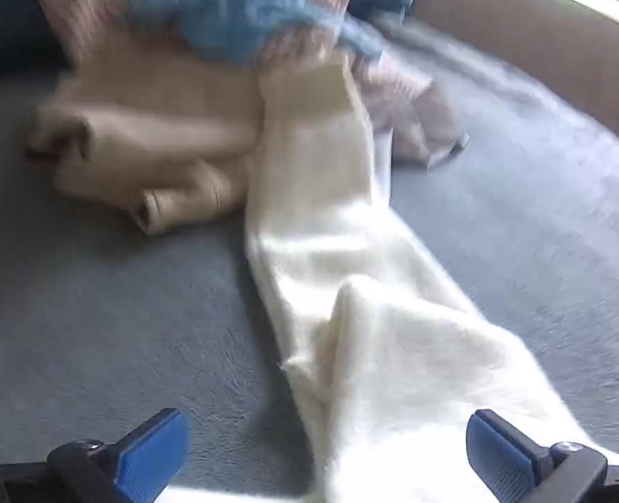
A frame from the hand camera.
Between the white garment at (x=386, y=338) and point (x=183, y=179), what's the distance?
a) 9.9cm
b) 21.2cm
b)
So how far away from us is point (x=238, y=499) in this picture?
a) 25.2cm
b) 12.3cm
a)
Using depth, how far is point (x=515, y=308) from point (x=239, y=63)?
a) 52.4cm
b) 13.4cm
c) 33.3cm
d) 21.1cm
c)
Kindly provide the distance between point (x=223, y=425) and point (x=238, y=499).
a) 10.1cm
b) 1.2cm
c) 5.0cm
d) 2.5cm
c)
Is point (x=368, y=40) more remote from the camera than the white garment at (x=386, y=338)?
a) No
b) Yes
b)
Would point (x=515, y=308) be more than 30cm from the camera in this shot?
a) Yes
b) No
a)
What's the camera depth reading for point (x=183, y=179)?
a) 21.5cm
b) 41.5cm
b)
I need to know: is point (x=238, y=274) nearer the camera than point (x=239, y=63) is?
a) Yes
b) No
a)
